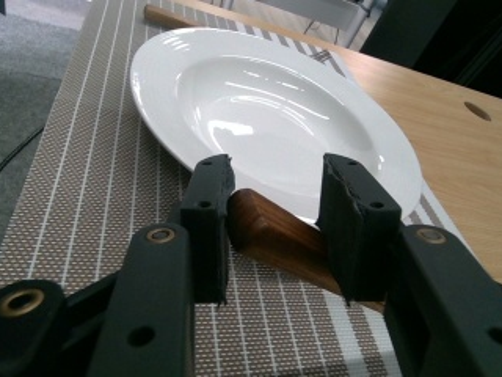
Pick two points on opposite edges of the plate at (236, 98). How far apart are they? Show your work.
Physical span ≈ 20.0 cm
Opposite edges: (134, 61), (419, 188)
Span in pixels = √((419 − 134)² + (188 − 61)²) = 312 px
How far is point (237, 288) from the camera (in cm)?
16.9
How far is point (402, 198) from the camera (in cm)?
21.4
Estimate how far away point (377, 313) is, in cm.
18.9
